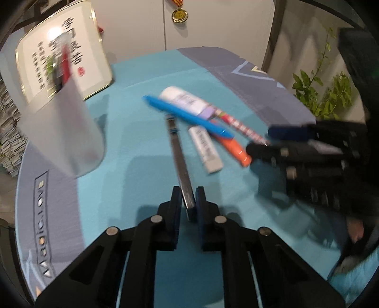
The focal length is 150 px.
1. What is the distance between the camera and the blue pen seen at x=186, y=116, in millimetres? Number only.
163
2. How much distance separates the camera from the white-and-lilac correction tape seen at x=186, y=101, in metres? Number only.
0.176
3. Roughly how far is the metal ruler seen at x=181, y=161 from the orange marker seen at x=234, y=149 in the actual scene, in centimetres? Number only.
5.5
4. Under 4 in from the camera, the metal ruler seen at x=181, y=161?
No
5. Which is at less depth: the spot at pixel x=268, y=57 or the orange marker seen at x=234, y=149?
orange marker seen at x=234, y=149
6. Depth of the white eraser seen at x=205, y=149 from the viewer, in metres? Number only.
0.144
